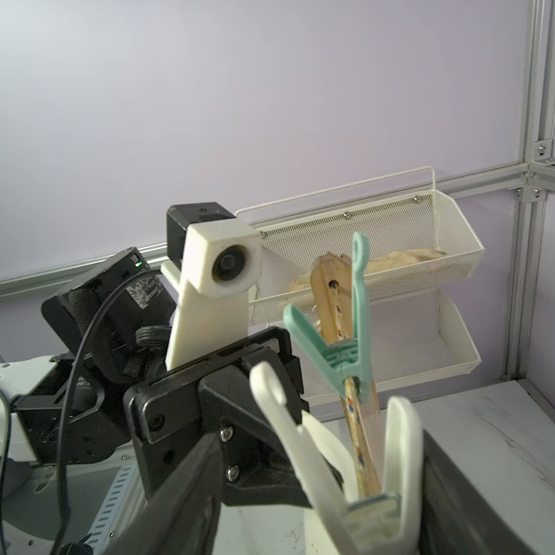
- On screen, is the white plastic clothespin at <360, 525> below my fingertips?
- Yes.
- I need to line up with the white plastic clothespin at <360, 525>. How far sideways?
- I'd say 0.011 m to the right.
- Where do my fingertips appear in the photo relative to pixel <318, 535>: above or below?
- In the photo, the fingertips are above pixel <318, 535>.
